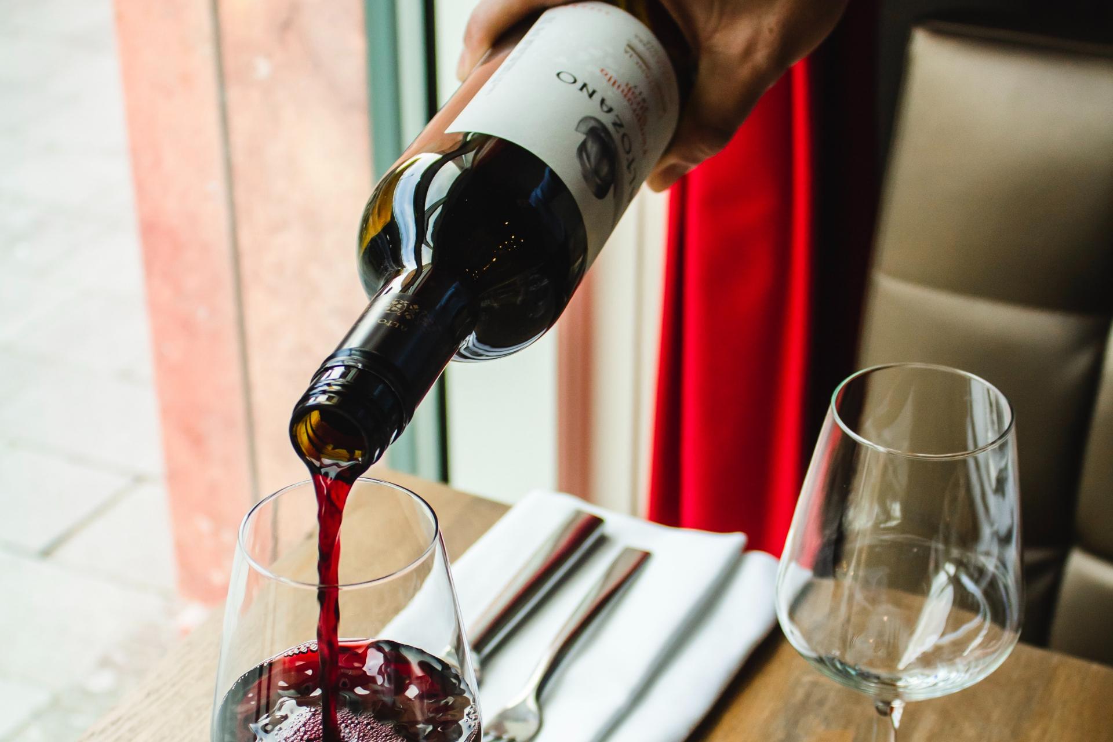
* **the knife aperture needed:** 0.7 inches
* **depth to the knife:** 33.2 inches
